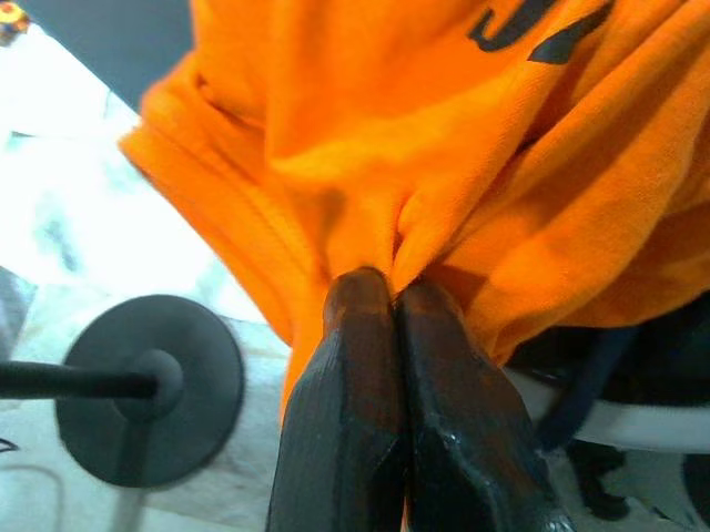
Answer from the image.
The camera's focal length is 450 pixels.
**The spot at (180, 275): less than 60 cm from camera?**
No.

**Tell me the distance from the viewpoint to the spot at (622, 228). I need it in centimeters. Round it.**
Approx. 8 cm.

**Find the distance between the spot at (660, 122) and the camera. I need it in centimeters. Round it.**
Approx. 7 cm.

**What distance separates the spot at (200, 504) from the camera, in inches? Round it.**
Approx. 26 in.

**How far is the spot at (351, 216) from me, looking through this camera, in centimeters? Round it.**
Approx. 10 cm.

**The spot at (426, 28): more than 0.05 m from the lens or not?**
Yes.

